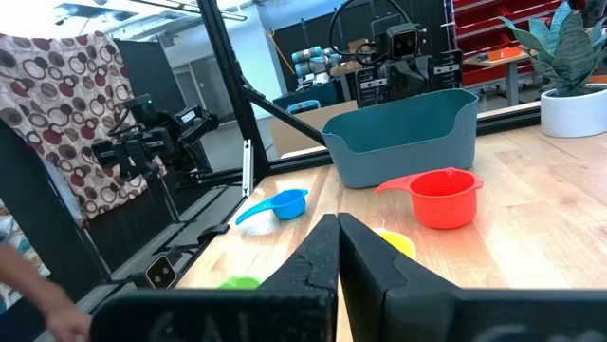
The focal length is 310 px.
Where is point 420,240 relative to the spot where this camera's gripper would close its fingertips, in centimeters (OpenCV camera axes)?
(13.9, 6.7, 28.3)

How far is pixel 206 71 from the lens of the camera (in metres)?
3.996

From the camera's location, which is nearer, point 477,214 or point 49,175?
point 477,214

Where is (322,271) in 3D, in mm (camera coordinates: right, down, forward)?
(4, 21, 65)

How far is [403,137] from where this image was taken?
649 millimetres

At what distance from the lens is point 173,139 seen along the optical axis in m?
0.906

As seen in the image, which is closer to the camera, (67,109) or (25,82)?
(25,82)

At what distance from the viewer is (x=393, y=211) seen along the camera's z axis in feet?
1.566

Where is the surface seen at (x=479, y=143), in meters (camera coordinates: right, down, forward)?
(0.360, -0.061, 0.627)

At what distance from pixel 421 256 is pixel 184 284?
1.079 ft

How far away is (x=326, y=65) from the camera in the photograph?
2.481m

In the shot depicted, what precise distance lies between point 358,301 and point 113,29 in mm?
4654

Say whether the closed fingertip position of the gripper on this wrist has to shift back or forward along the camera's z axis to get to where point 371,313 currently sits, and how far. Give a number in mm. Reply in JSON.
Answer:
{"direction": "back", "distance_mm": 41}

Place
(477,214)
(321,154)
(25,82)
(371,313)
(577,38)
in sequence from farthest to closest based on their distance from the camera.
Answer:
1. (25,82)
2. (321,154)
3. (577,38)
4. (477,214)
5. (371,313)

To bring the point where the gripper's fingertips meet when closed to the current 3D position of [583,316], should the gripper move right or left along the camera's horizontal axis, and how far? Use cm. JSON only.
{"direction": "right", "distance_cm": 2.2}

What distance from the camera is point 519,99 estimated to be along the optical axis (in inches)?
100.38

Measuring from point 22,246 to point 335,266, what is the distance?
2562mm

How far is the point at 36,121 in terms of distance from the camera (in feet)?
6.452

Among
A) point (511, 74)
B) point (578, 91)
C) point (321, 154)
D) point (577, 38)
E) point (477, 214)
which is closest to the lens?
point (477, 214)

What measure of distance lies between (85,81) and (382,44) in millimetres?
2526

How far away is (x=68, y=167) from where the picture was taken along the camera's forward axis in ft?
6.984

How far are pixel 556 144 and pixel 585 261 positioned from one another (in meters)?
0.317

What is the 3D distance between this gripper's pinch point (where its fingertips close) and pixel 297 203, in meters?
0.433

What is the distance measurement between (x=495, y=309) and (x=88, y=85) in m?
2.902

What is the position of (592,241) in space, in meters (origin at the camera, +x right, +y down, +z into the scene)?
(0.297, 0.070, 0.314)

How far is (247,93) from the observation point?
74.8 cm

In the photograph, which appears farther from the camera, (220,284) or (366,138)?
(366,138)
